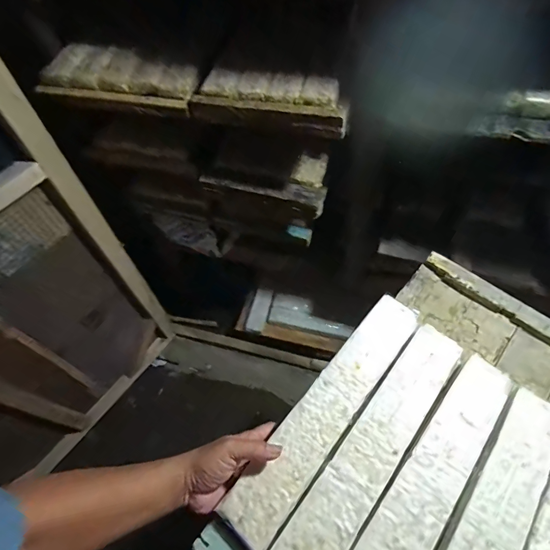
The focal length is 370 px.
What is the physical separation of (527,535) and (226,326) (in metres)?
1.426

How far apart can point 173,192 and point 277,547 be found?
949 mm

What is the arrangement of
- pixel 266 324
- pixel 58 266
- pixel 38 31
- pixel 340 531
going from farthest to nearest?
pixel 266 324
pixel 58 266
pixel 38 31
pixel 340 531

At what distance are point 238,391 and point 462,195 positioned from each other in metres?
1.149

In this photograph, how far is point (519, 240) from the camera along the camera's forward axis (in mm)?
908

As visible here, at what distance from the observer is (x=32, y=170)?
0.743 metres

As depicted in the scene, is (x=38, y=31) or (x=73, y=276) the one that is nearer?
(x=38, y=31)

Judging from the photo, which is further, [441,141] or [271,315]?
[271,315]

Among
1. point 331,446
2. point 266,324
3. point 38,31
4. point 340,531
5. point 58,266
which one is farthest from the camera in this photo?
point 266,324

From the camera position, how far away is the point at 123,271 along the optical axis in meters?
1.345

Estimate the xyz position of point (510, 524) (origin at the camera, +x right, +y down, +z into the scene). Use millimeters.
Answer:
(259, 275, 406)

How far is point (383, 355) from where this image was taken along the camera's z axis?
51.9 centimetres

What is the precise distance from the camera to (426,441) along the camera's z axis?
0.453 meters

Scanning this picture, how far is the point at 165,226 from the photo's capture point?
1229 mm

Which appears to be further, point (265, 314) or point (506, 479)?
point (265, 314)

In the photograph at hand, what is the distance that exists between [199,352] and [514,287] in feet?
4.103

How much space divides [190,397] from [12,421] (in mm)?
610

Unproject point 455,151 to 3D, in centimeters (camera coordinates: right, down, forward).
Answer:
(43.4, -29.7, 88.9)

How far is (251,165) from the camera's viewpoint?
0.857m

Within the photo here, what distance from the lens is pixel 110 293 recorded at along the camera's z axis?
126.8cm

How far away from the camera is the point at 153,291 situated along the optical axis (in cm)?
149.4

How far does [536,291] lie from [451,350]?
539mm

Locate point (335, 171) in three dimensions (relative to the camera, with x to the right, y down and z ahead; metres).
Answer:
(0.152, -0.260, 0.929)
